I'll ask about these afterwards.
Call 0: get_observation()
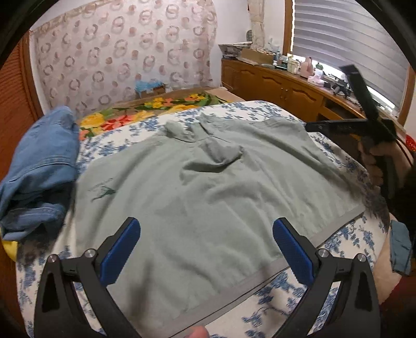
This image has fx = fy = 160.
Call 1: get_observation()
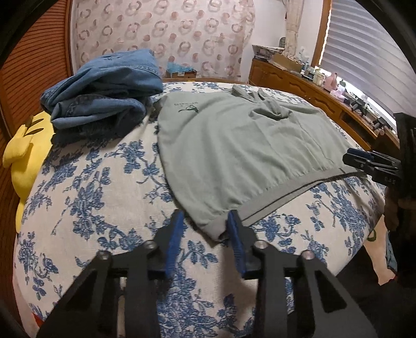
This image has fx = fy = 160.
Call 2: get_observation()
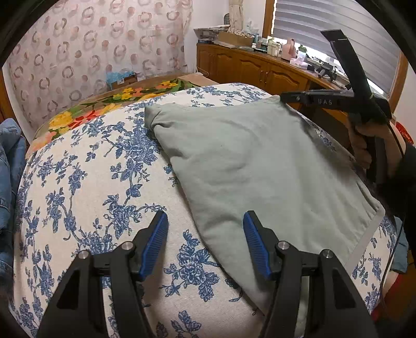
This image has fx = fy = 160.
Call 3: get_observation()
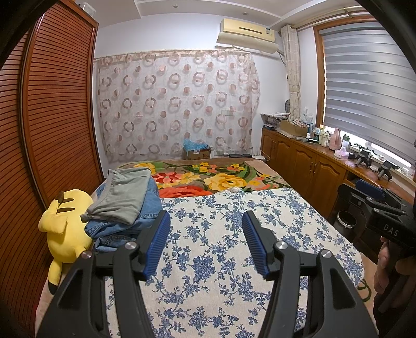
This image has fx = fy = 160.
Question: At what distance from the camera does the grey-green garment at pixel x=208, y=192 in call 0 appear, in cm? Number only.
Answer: 18.8

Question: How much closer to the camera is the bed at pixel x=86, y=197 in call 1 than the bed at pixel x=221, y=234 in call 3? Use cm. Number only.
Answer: 26.6

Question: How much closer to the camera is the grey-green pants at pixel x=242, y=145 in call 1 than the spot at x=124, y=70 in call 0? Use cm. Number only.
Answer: 120.7

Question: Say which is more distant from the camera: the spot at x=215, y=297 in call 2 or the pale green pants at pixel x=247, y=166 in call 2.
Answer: pale green pants at pixel x=247, y=166 in call 2

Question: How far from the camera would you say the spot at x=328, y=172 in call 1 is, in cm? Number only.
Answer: 18.7

